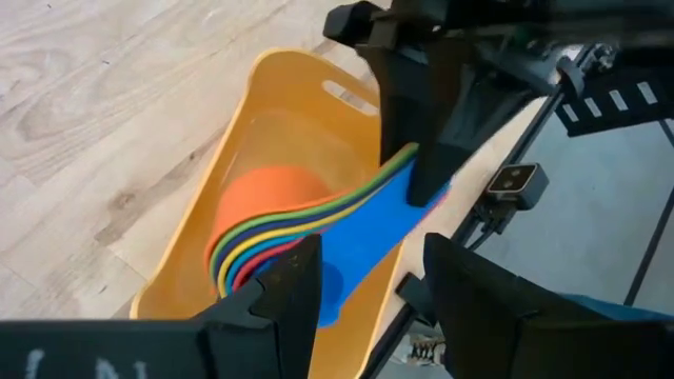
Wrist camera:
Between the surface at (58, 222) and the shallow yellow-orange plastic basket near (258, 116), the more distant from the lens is the shallow yellow-orange plastic basket near (258, 116).
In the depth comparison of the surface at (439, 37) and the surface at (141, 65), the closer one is the surface at (439, 37).
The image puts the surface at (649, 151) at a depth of 2044 millimetres.
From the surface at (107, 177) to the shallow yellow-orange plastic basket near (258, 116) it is 119 millimetres.
